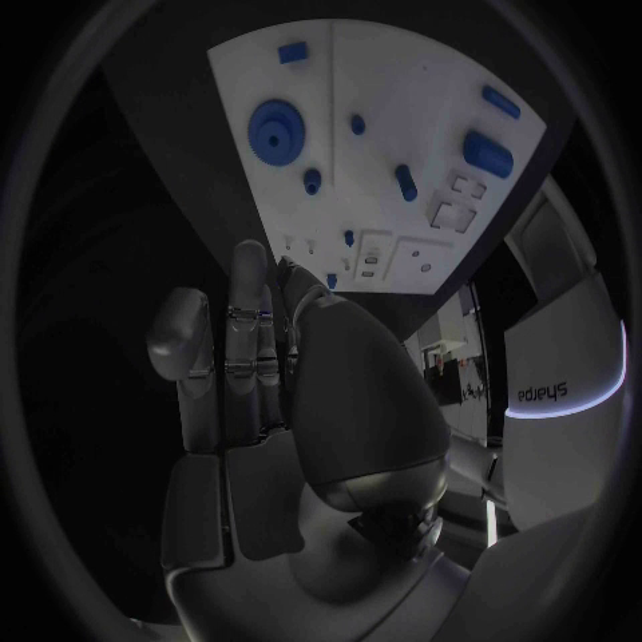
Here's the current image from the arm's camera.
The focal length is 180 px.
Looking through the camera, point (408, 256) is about 29 cm away.
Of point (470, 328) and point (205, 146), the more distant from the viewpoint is point (470, 328).
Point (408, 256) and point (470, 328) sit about 249 cm from each other.
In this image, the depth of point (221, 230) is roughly 27 cm.
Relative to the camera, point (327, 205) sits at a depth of 23 cm.
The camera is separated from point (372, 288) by 39 cm.
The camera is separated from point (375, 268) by 33 cm.
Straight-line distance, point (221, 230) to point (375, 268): 29 cm.
